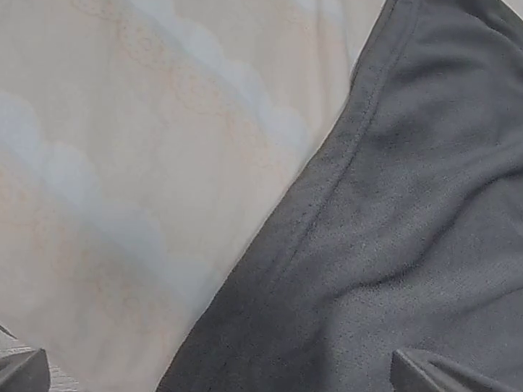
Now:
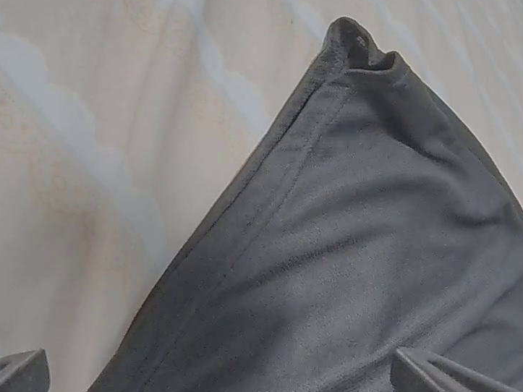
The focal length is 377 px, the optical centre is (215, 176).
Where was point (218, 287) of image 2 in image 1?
[391, 74]
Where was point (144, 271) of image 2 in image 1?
[345, 58]
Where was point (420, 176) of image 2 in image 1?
[491, 36]
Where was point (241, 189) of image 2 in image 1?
[385, 22]
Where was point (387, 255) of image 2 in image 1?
[484, 83]
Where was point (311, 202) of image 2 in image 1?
[428, 36]
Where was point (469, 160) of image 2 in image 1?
[522, 34]
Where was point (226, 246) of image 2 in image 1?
[387, 52]
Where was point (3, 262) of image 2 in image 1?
[260, 41]
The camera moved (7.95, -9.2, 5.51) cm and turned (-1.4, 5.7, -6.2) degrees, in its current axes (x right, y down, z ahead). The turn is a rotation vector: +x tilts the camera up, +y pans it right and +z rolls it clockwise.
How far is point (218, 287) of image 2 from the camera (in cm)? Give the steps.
In image 1: (391, 74)
Lens distortion: too large to triangulate
Estimated depth ≈ 14.0 cm
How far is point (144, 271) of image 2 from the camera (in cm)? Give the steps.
In image 1: (345, 58)
Lens distortion: too large to triangulate
Estimated depth ≈ 13.1 cm
